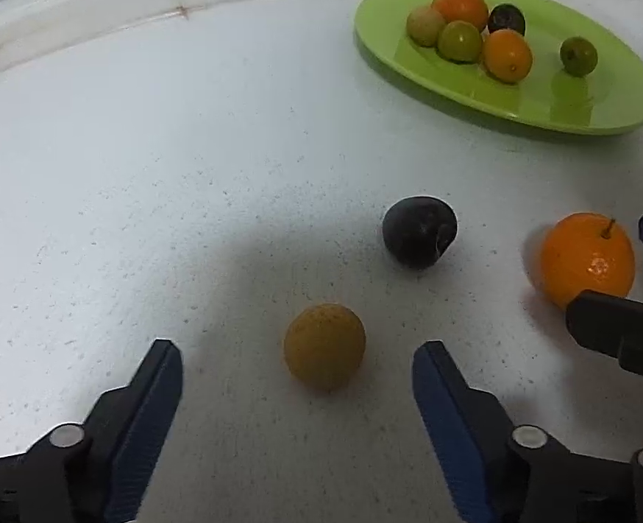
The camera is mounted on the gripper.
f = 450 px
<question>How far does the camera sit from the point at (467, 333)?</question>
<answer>15.5 centimetres</answer>
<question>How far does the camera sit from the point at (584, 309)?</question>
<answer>11.4 centimetres</answer>
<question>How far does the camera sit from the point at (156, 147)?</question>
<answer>22.0 centimetres</answer>
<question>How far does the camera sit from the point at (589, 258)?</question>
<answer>13.6 centimetres</answer>
